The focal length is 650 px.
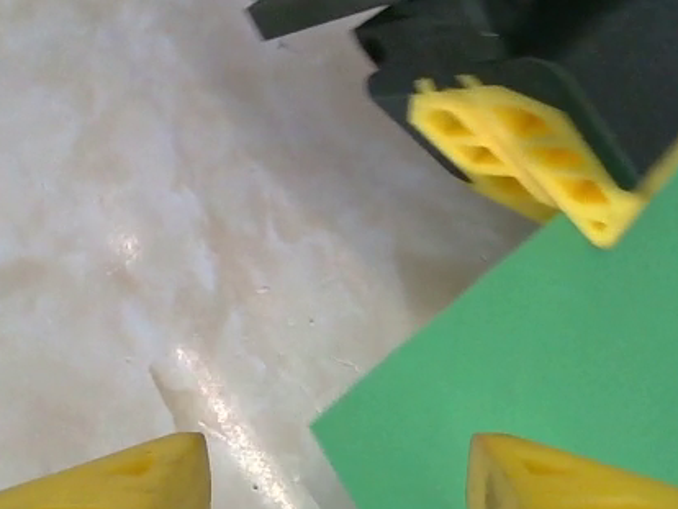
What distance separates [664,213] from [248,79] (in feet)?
0.449

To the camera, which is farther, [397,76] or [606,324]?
[606,324]

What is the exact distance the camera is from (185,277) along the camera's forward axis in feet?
0.616

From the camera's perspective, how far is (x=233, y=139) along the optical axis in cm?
20.9

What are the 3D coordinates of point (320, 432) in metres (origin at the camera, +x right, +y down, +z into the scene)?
(-0.003, 0.032, 0.118)

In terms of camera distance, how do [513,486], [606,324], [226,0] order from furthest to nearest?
1. [226,0]
2. [606,324]
3. [513,486]

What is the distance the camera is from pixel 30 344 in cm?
17.6

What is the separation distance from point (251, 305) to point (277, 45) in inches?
3.89

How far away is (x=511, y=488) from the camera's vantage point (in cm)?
7.5

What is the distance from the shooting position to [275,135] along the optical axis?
21.1cm

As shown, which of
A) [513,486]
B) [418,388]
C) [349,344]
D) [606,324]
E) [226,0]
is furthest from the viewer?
[226,0]

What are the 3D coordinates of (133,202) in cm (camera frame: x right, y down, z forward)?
(-6.3, -1.6, 19.7)

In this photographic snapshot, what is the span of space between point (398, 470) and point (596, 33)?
0.087 metres

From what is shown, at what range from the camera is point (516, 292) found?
140 millimetres

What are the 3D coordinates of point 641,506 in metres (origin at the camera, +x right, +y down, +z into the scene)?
(0.033, 0.028, 0.072)

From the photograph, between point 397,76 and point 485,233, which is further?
point 485,233

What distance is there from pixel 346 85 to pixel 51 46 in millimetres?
104

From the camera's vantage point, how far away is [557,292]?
145 millimetres

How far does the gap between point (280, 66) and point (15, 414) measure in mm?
137

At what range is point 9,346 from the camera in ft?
0.576

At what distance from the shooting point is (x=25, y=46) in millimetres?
219

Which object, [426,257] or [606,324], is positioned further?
[426,257]

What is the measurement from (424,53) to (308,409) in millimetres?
100
